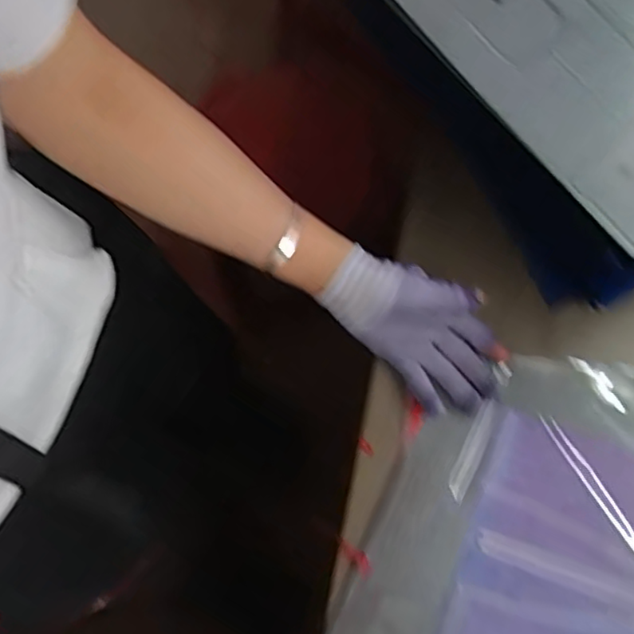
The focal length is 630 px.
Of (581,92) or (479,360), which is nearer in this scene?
(581,92)

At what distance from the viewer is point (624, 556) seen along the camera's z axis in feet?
1.51

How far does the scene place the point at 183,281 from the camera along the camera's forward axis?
704 millimetres

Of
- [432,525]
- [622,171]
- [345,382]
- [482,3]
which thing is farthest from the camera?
[345,382]

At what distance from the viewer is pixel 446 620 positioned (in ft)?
1.59

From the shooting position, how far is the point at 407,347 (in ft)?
1.72

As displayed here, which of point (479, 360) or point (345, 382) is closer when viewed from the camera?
point (479, 360)

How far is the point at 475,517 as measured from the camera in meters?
0.50

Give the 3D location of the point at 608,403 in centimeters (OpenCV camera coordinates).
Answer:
(24.0, 7.0, 49.8)

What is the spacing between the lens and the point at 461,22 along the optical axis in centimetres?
43.7

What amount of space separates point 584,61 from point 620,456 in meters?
0.30

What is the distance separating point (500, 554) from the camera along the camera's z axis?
487 millimetres

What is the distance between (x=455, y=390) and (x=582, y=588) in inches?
6.69

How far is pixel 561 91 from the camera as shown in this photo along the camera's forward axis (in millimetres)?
433

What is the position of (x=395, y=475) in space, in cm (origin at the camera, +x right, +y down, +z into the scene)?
(6.8, 12.8, 52.1)

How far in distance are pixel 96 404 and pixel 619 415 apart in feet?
1.76

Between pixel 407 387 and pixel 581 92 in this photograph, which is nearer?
pixel 581 92

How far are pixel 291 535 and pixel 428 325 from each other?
1.036ft

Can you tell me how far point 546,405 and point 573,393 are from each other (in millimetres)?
25

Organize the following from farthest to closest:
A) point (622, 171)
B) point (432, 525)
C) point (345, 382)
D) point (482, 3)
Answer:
point (345, 382) → point (432, 525) → point (482, 3) → point (622, 171)

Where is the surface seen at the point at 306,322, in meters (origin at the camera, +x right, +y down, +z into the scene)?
(-0.007, 0.004, 0.665)

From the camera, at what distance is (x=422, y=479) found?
516mm

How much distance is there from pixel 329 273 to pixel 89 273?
0.18 metres
